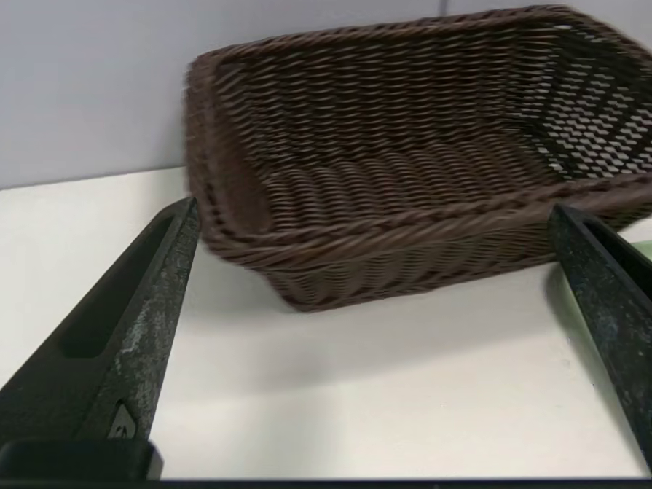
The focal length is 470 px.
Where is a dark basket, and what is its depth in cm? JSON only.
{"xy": [393, 140], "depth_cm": 38.7}
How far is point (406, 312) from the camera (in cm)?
29.8
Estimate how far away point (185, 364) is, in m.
0.280
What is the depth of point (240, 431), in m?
0.249
